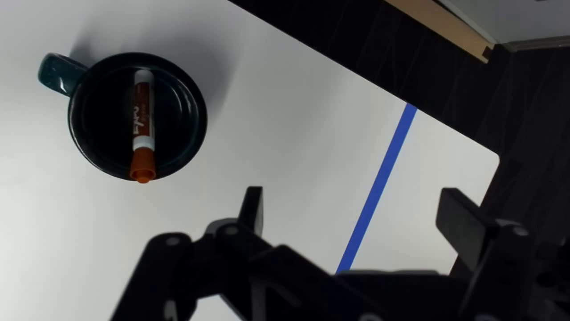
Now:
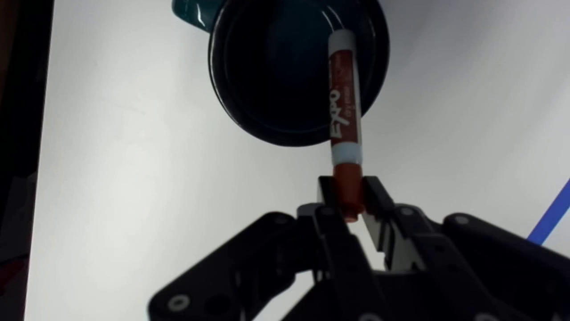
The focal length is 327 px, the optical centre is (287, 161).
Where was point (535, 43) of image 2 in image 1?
[326, 112]
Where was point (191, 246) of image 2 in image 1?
[54, 281]
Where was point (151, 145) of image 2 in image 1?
[17, 185]
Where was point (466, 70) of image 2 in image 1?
[285, 128]
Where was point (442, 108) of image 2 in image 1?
[271, 154]
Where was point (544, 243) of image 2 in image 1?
[354, 251]
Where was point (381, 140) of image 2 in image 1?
[229, 177]
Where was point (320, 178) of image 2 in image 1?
moved
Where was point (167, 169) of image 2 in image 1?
[33, 207]
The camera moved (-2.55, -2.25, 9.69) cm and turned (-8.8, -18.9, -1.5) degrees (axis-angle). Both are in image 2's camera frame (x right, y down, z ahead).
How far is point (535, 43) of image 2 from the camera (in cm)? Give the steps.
In image 1: (326, 112)
Lens distortion: small
With the camera's turn undone = (326, 112) rotated by (8.8, 18.9, 1.5) degrees = (451, 53)
Shift in x = 451 − 535 = -84 px
Pixels from centre = 451 − 287 = 164 px
Depth = (focal length × move right − pixels from centre × move ahead) / shift = (327 × (-2.55) − 164 × 9.69) / (-84) = (-833.85 − 1589.16) / (-84) = -2423.01 / (-84) = 28.8 cm
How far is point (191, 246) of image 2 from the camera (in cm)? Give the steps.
In image 1: (54, 281)
Lens distortion: small
With the camera's turn undone = (54, 281) rotated by (8.8, 18.9, 1.5) degrees = (193, 209)
Shift in y = 209 − 246 = -37 px
Pixels from centre = 209 − 161 = 48 px
Depth = (focal length × move down − pixels from centre × move ahead) / shift = (327 × (-2.25) − 48 × 9.69) / (-37) = (-735.75 − 465.12) / (-37) = -1200.87 / (-37) = 32.5 cm
